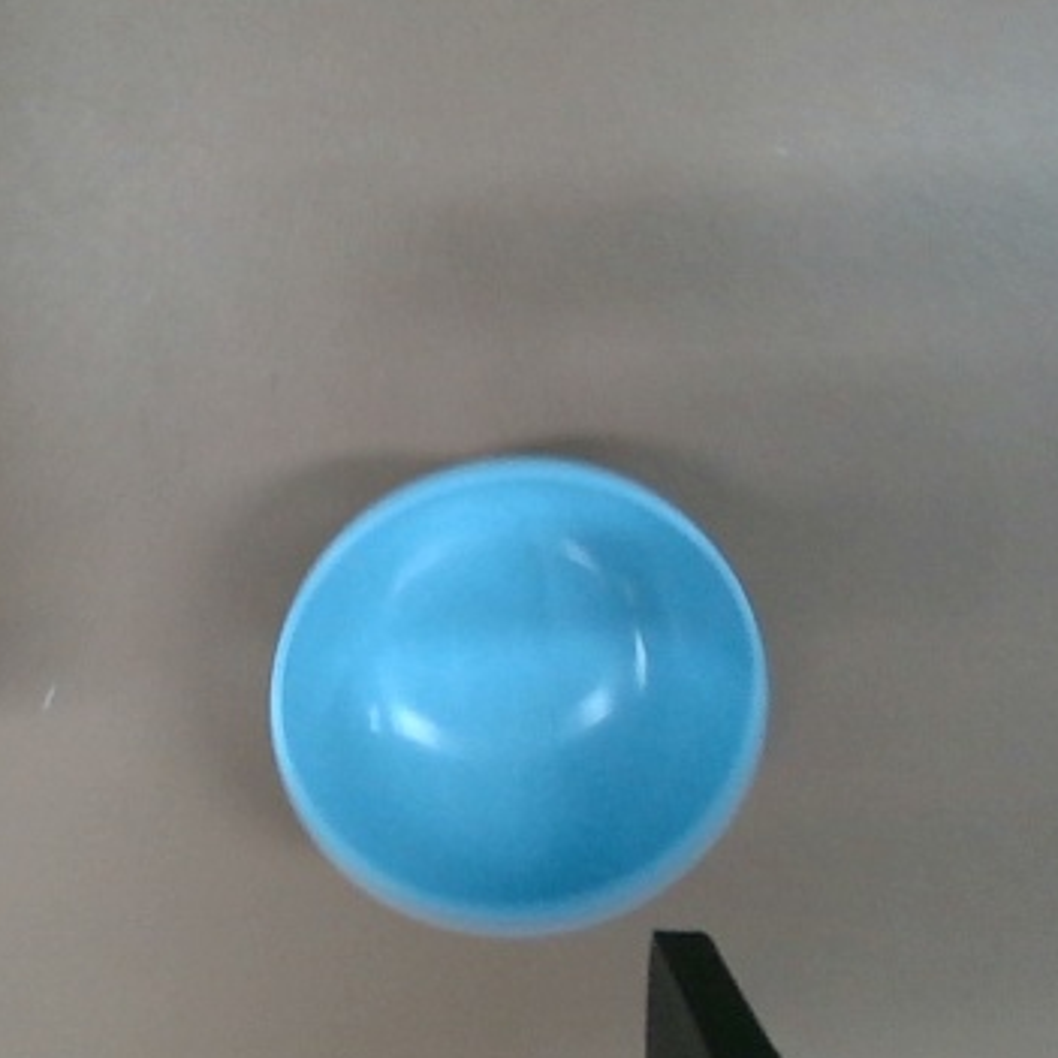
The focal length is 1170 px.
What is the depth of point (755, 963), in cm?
39.7
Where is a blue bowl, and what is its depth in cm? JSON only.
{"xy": [525, 682], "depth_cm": 34.9}
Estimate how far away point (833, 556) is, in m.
0.36
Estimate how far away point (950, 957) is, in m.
0.40
